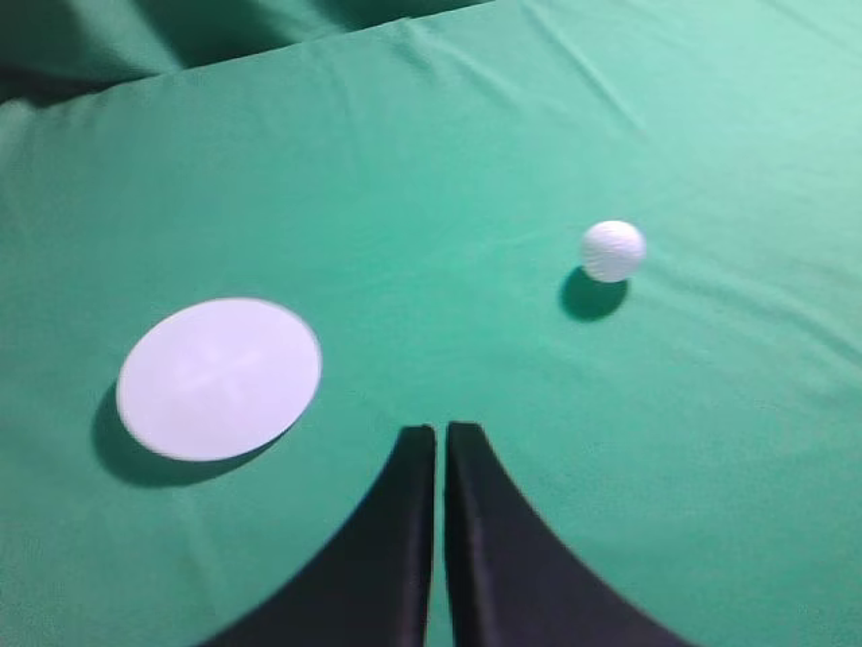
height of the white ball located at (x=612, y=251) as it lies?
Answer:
~40 mm
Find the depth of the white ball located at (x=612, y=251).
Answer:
~418 mm
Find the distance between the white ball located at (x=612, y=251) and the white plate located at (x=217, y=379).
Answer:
~258 mm
